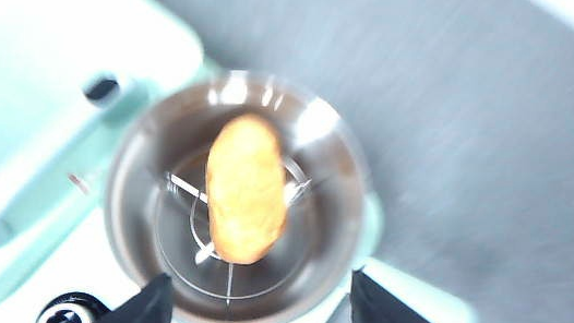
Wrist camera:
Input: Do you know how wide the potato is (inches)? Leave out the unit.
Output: 1.8
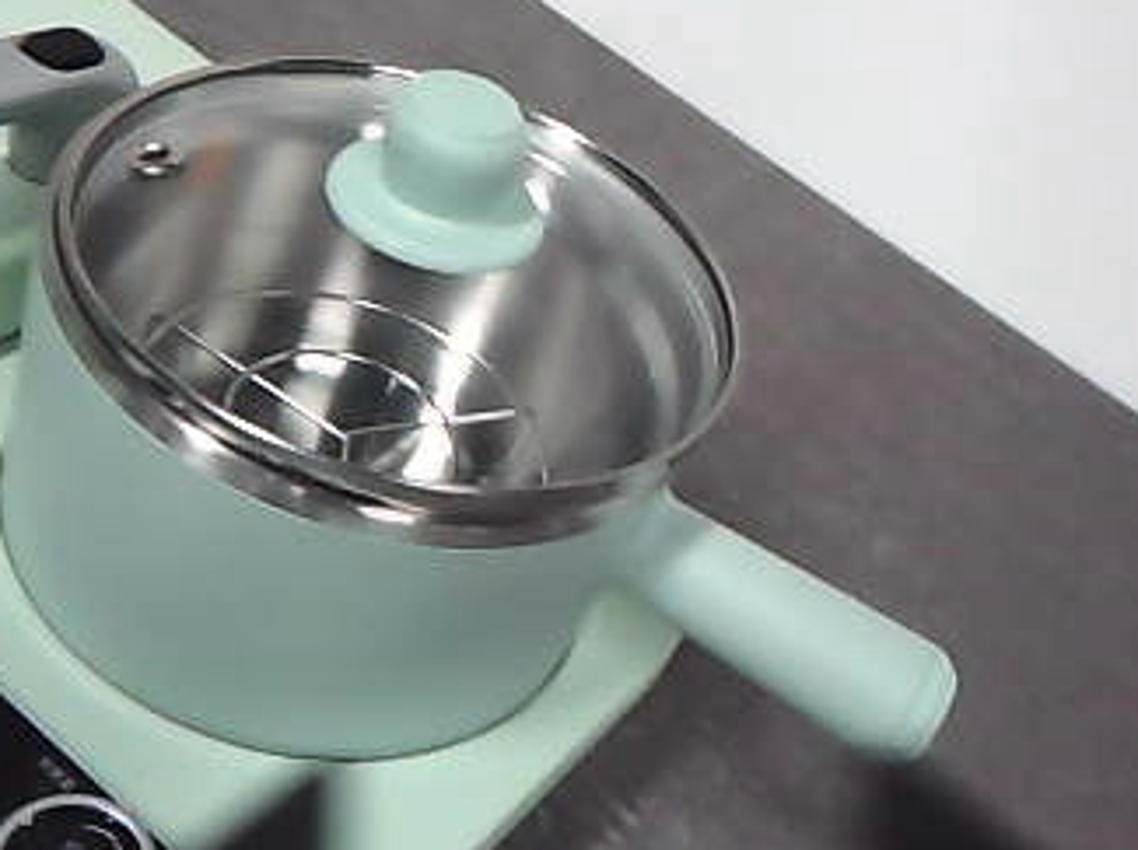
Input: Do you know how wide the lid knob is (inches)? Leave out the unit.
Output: 1.8
